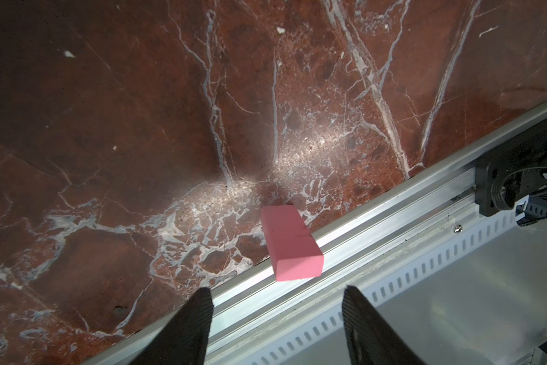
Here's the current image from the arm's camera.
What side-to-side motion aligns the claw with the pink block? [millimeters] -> For the pink block: 11 mm right.
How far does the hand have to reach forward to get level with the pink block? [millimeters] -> That'd be 26 mm.
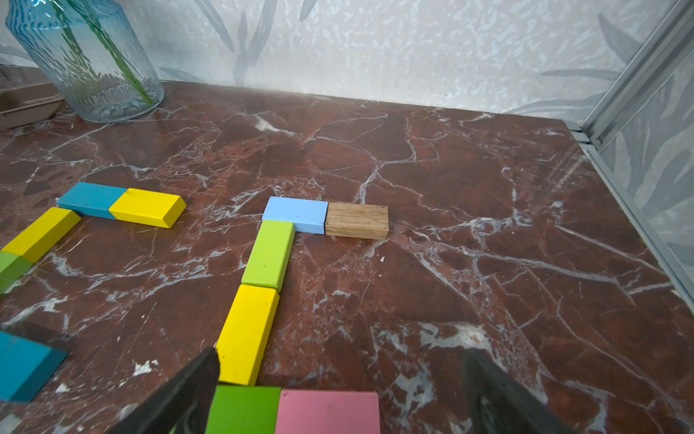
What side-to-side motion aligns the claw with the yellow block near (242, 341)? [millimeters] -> For the yellow block near (242, 341): 68 mm left.
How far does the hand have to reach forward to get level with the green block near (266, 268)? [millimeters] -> That'd be 99 mm.
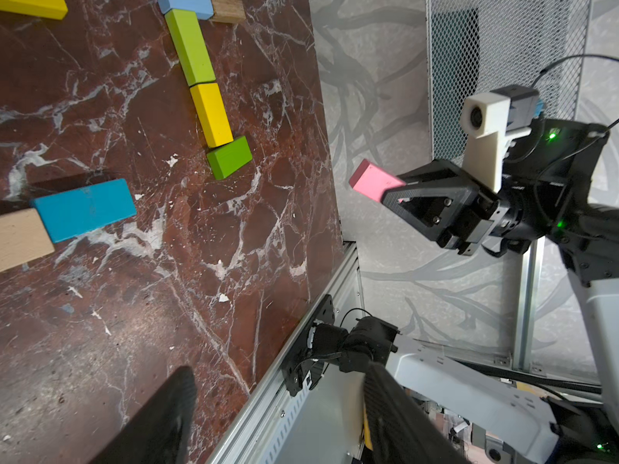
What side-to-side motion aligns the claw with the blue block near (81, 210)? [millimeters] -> For the blue block near (81, 210): 143 mm left.
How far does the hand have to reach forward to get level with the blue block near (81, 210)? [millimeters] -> That'd be 112 mm.
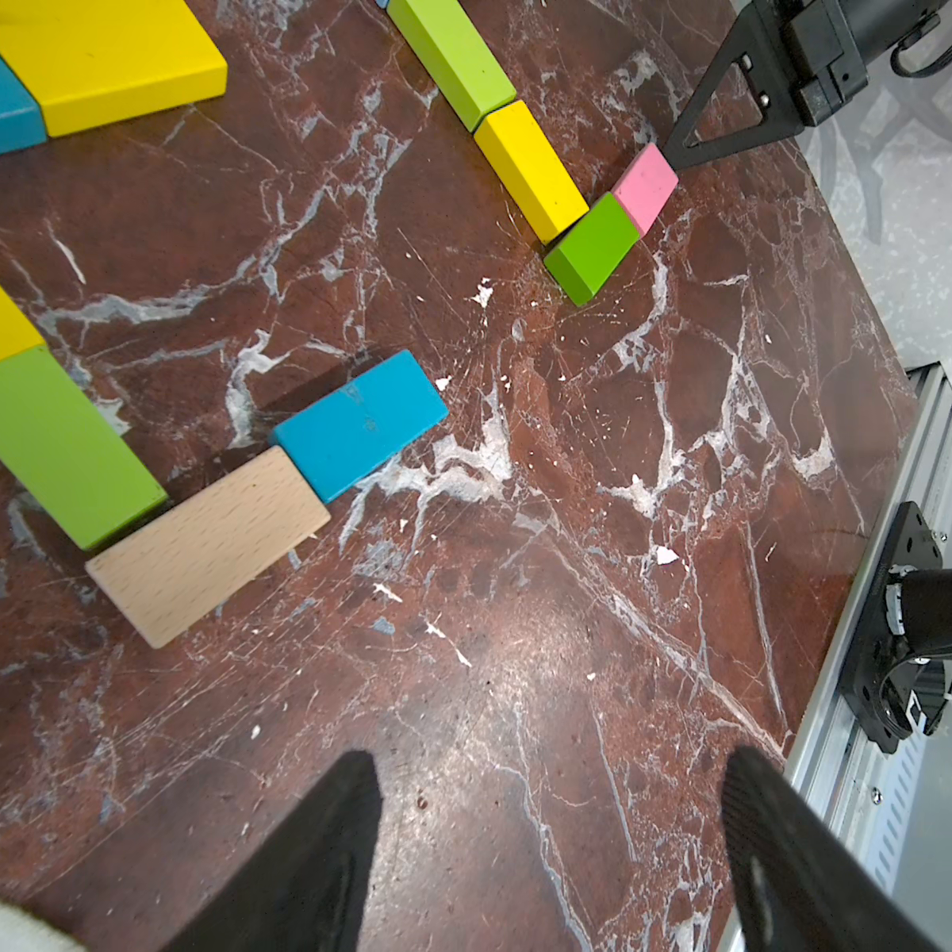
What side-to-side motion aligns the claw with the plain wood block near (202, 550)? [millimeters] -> For the plain wood block near (202, 550): 104 mm left.
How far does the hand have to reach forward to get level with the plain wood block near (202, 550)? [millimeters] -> That'd be 71 mm.
